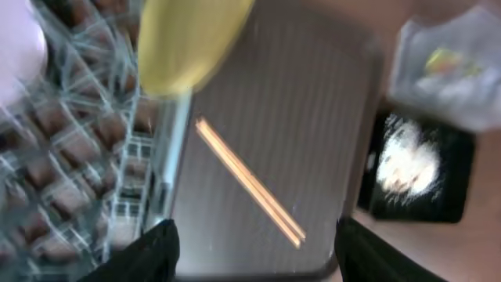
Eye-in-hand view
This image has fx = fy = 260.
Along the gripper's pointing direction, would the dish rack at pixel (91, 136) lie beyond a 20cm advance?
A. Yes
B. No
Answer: B
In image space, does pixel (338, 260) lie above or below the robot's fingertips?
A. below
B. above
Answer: A
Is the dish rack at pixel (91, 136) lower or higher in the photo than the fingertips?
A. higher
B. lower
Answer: A
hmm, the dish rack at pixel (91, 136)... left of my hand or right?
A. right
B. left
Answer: B
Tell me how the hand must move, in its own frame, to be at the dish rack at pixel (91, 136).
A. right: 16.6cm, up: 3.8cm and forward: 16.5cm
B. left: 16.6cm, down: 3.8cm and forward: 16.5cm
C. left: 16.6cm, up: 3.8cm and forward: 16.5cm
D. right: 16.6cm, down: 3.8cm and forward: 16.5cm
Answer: B
